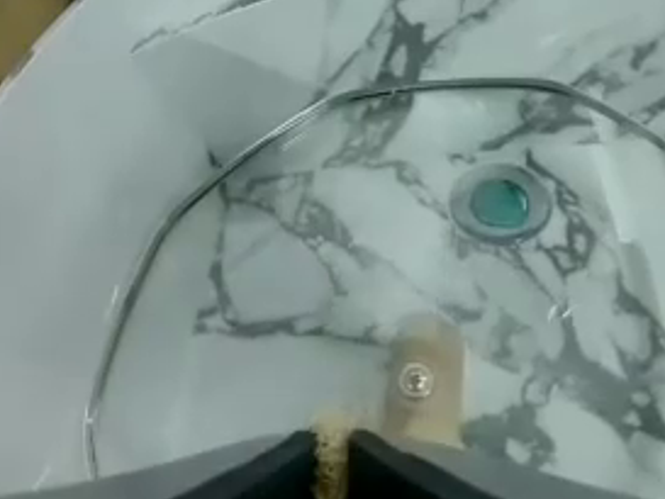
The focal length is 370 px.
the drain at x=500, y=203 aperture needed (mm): 61
